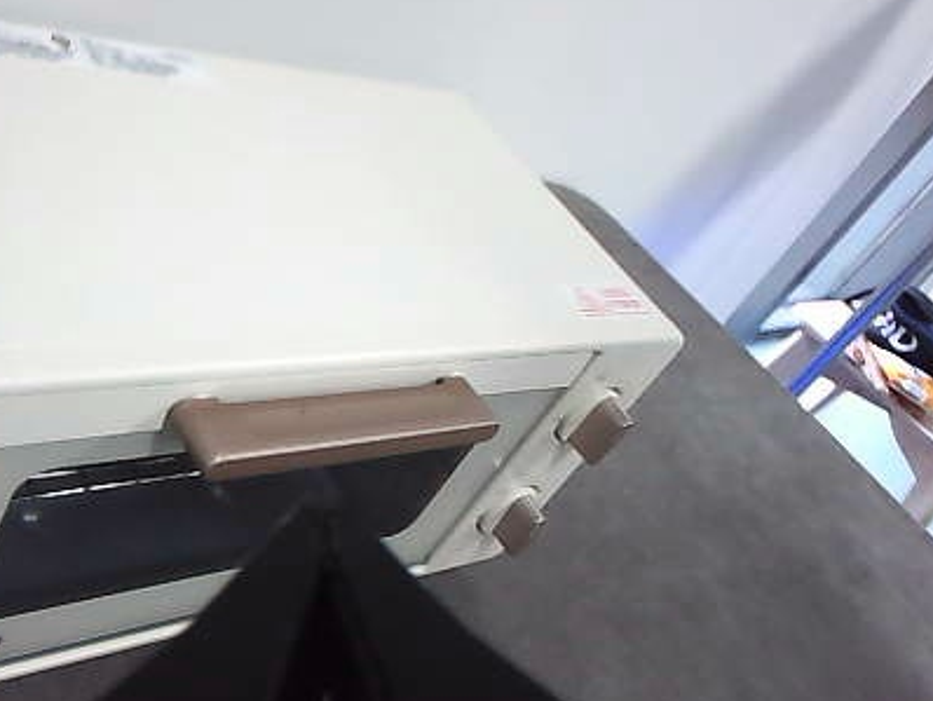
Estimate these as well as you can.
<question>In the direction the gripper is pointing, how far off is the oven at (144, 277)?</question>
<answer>Around 23.6 centimeters to go.</answer>
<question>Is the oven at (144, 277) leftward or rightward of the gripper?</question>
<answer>The oven at (144, 277)? left.</answer>
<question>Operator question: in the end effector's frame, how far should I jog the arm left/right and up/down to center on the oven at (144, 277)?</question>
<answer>It's 6.1 centimeters to the left and 4.0 centimeters down in the gripper's frame.</answer>
